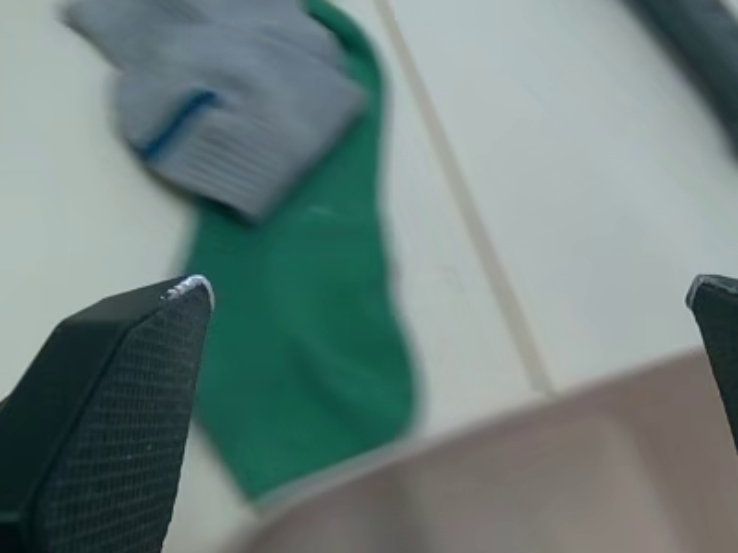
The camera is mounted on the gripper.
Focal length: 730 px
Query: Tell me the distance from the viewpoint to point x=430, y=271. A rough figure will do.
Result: 295 mm
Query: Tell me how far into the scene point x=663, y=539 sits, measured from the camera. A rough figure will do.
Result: 284 mm
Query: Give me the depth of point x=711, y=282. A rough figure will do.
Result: 95 mm
